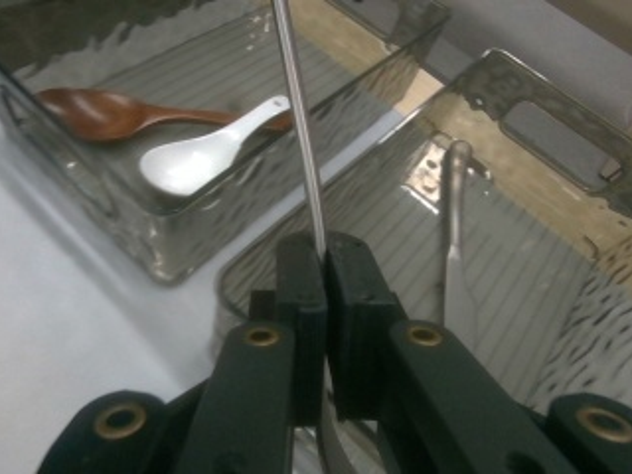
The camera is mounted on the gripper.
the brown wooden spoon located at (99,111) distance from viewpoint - 24.5cm
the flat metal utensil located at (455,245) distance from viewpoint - 29.0cm
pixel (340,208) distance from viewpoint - 25.0cm
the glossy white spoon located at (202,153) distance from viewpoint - 25.7cm
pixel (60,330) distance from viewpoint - 20.1cm
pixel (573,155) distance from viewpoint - 30.7cm
